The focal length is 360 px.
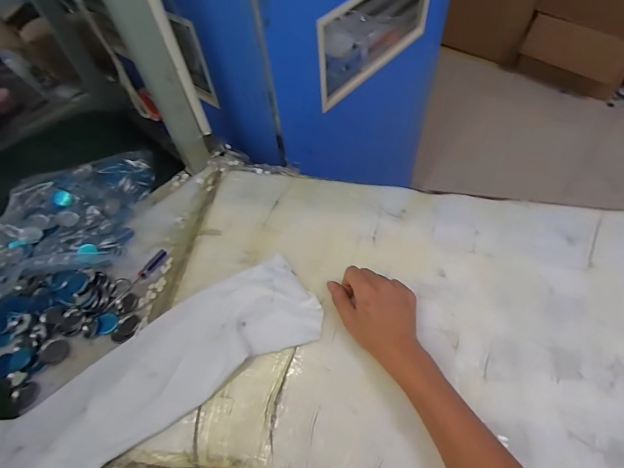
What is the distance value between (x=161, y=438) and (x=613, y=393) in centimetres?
53.9

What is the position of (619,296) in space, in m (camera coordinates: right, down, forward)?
(0.432, 0.088, 0.505)

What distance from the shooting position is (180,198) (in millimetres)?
679

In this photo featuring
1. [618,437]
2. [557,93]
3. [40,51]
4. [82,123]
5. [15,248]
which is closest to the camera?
[618,437]

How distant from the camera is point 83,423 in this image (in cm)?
43.0

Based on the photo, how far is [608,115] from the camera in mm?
2165

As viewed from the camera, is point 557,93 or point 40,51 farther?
point 557,93

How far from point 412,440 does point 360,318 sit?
146 mm

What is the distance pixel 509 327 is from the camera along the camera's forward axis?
1.576ft

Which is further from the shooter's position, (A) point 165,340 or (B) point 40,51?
(B) point 40,51

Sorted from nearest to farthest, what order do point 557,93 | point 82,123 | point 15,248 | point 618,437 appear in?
point 618,437, point 15,248, point 82,123, point 557,93

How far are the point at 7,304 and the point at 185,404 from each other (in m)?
0.377

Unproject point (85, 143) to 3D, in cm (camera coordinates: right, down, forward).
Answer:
(-70.0, -28.1, 109.2)

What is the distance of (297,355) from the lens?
45.9 centimetres

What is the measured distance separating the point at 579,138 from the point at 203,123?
259.8cm

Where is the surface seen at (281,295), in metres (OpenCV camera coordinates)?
(-0.042, 0.087, 0.498)

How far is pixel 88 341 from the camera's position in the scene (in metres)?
0.513

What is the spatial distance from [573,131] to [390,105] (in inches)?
82.04

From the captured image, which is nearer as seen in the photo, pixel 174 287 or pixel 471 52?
pixel 174 287

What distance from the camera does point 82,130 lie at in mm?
1061

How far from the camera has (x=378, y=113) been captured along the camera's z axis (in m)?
0.872

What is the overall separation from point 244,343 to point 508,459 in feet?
1.038

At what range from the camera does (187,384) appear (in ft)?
1.431
